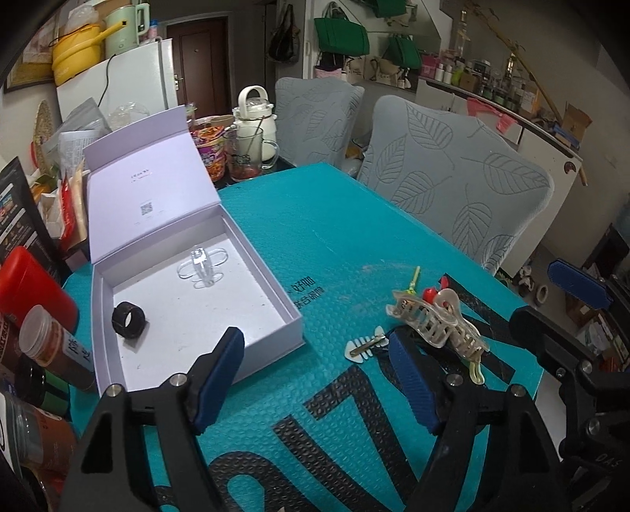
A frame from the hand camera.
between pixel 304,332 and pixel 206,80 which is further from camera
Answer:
I'd go with pixel 206,80.
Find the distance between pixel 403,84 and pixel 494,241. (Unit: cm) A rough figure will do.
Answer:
My estimate is 231 centimetres.
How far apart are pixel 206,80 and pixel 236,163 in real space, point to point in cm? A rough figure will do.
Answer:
About 362 centimetres, straight-line.
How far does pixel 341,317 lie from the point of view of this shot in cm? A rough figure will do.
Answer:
About 28 centimetres from the camera.
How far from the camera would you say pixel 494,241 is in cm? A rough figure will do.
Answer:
The camera is 39 centimetres from pixel 494,241.
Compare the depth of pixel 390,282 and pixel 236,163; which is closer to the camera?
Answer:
That's pixel 390,282.
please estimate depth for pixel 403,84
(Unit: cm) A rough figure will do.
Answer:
Close to 178 centimetres.
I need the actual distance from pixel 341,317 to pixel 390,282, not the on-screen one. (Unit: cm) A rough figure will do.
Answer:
Best guess: 9 centimetres.
